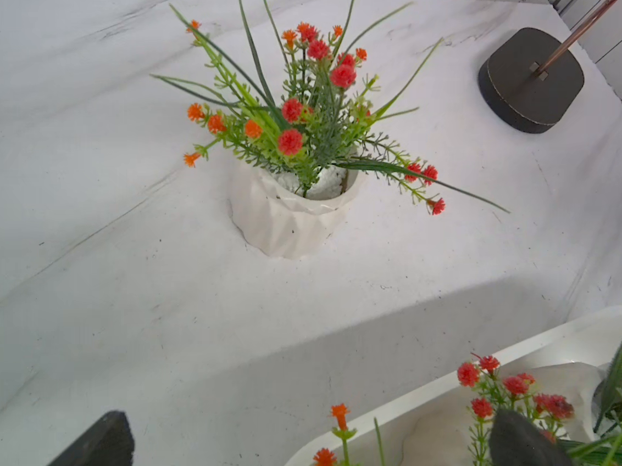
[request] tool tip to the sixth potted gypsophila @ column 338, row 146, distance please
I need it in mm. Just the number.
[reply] 123
